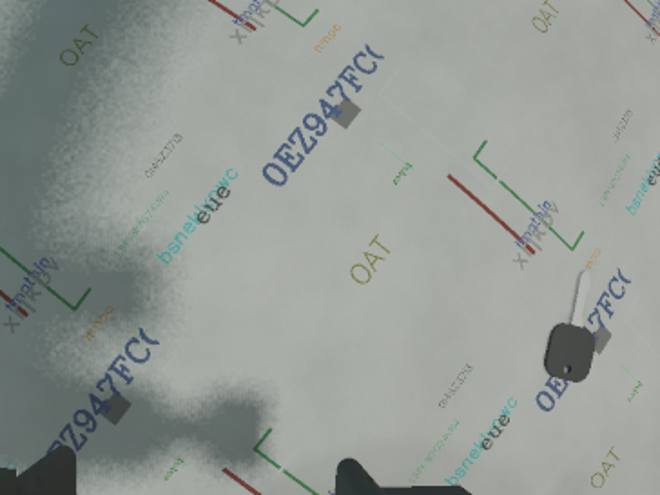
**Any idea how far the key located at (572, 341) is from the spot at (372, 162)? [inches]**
4.8 inches

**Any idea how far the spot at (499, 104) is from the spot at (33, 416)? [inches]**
9.9 inches

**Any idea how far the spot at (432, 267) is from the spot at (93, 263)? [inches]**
5.6 inches

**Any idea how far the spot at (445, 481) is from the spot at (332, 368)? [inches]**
2.9 inches

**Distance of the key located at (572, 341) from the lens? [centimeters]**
26.1 centimeters

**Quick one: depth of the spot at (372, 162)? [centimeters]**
25.5 centimeters

